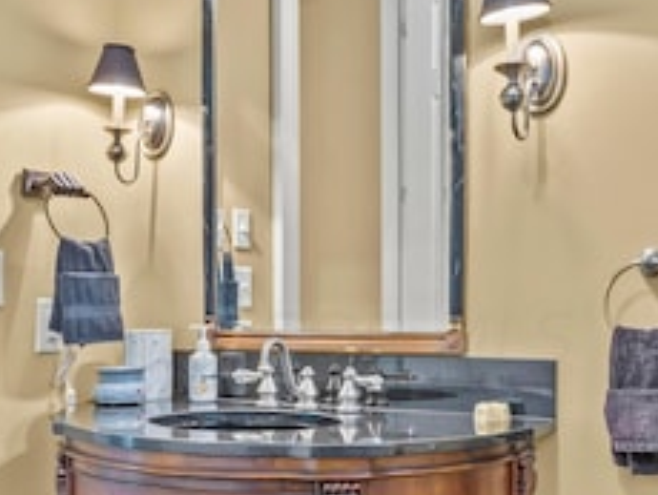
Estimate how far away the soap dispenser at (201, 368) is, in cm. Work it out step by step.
Endpoints: (203, 324), (203, 404)
Physical span ≈ 19.0 cm
Span in the image = 404 - 324 = 80 px
Focal length ≈ 890 px
Depth = focal length × physical span / span in the image = 890 × 19.0 / 80 = 211.4 cm
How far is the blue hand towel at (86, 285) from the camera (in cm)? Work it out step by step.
Endpoints: (85, 240), (85, 346)
Physical span ≈ 23.3 cm
Span in the image = 346 - 240 = 106 px
Depth = focal length × physical span / span in the image = 890 × 23.3 / 106 = 195.6 cm
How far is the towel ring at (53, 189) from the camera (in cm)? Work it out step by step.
Endpoints: (18, 185), (107, 212)
Physical span ≈ 21.4 cm
Span in the image = √((107 - 18)² + (212 - 185)²) = 93 px
Depth = focal length × physical span / span in the image = 890 × 21.4 / 93 = 204.8 cm
